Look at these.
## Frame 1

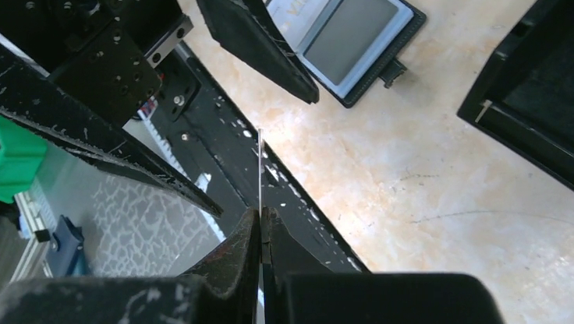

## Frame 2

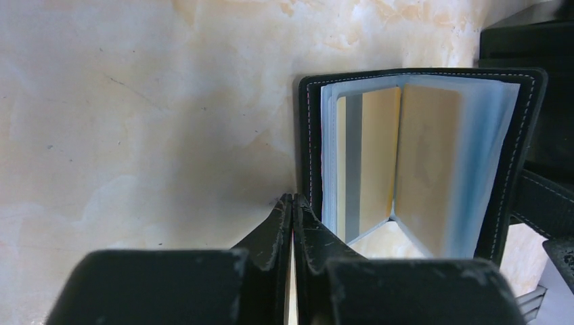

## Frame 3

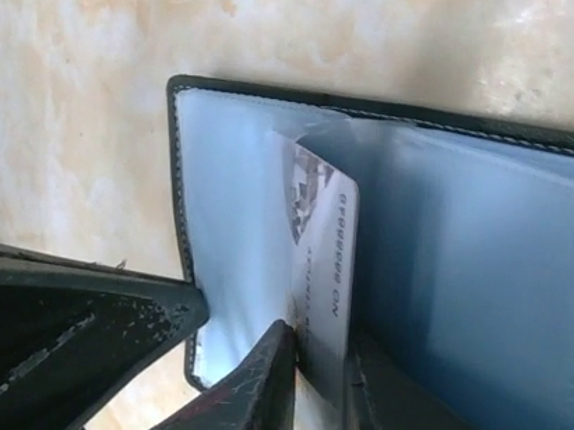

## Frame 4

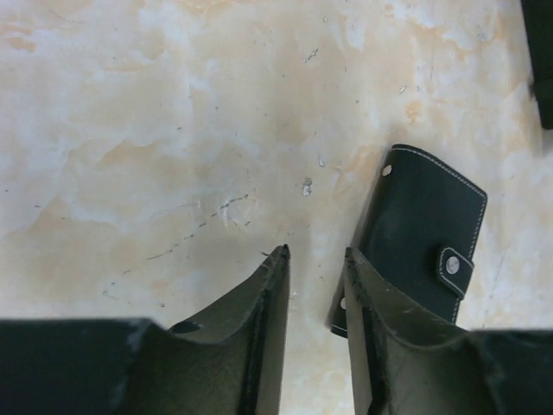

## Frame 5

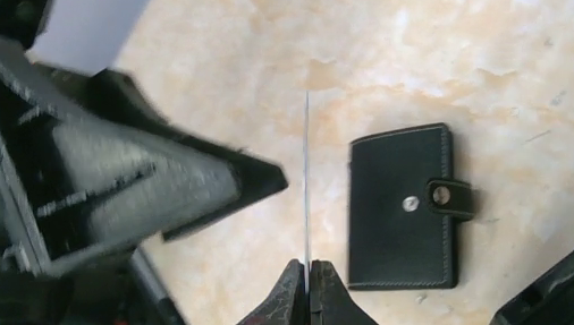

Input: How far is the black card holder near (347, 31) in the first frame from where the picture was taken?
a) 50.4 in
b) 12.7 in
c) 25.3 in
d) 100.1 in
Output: b
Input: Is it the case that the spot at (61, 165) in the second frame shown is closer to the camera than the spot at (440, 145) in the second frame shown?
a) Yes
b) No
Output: a
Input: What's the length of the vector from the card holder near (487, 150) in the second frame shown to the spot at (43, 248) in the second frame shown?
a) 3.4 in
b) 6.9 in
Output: b
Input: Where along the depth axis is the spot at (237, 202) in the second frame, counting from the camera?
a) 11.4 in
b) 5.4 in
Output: b
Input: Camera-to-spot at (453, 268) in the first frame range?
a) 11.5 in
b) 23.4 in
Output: a
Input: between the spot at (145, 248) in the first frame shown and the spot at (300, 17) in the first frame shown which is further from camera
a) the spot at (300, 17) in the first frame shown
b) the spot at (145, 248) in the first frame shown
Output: b
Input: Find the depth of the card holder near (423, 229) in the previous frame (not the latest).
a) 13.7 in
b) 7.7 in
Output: b
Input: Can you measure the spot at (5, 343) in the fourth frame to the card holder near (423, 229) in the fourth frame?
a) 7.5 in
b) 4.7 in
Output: a
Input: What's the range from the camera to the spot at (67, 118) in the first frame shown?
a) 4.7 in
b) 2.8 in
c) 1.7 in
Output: a
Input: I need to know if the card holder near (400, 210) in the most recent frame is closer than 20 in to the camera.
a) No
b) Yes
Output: b
